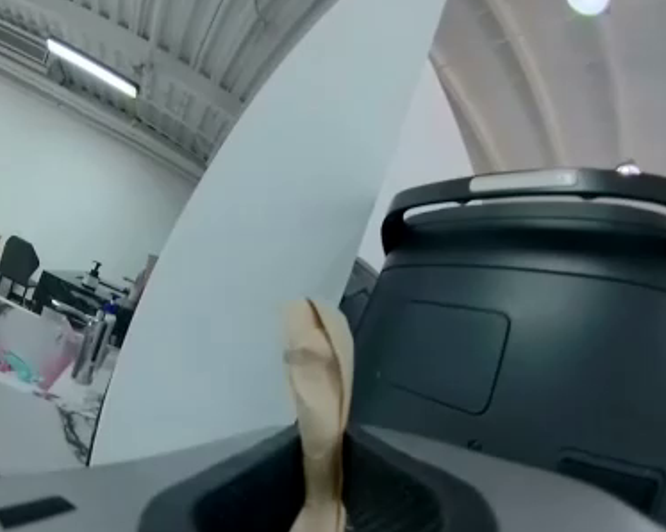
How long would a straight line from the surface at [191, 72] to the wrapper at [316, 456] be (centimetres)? 313.9 cm
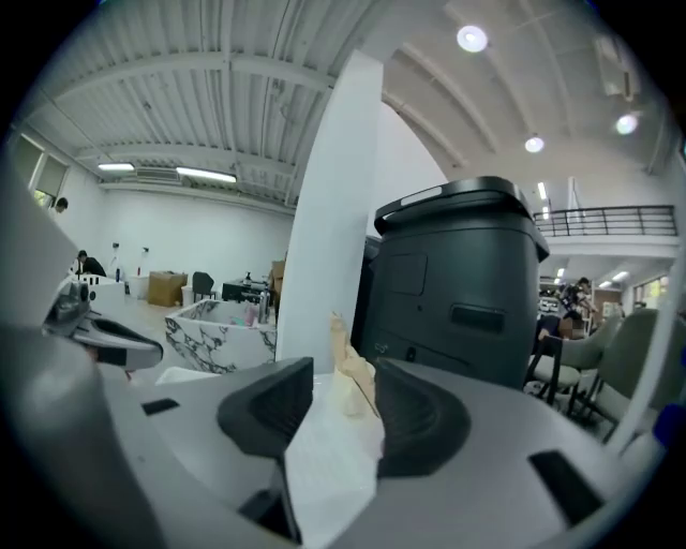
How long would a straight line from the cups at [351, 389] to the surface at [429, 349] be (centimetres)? 23.1 cm
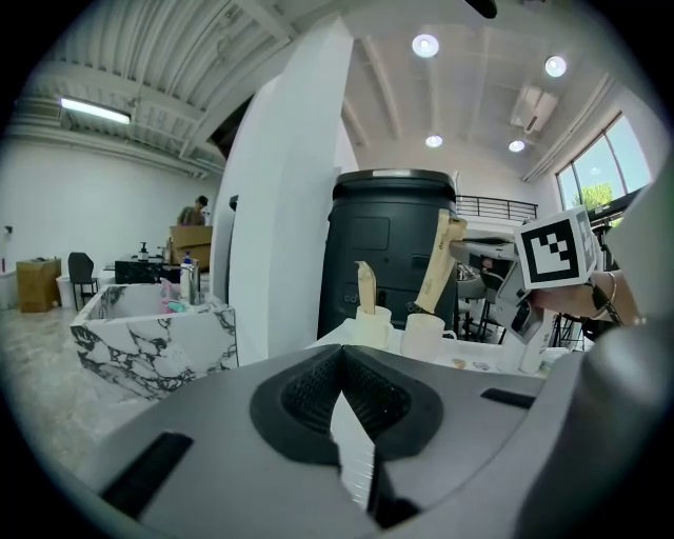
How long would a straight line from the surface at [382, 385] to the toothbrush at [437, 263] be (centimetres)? 24.9 cm
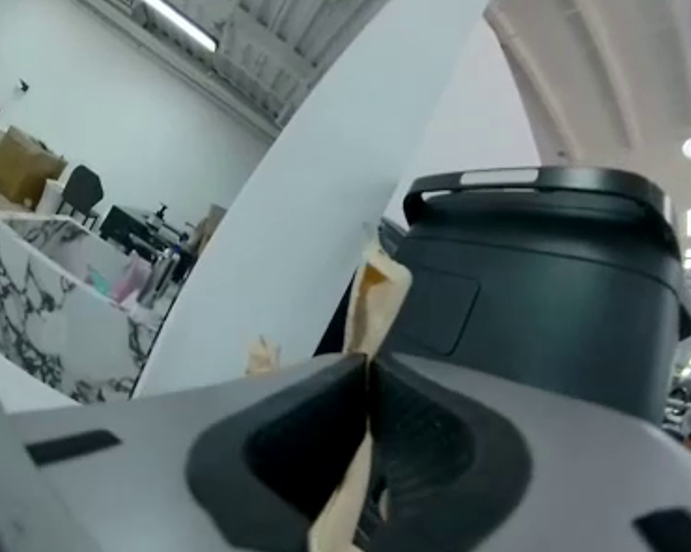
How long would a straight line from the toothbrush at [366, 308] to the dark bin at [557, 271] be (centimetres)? 33.7 cm
